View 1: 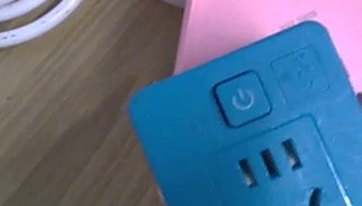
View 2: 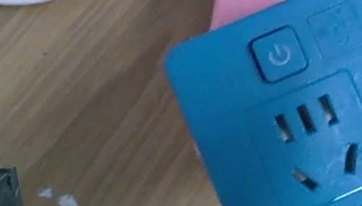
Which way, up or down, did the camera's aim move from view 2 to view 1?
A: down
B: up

B

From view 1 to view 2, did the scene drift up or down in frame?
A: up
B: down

A

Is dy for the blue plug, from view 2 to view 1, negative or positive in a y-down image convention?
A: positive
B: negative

A

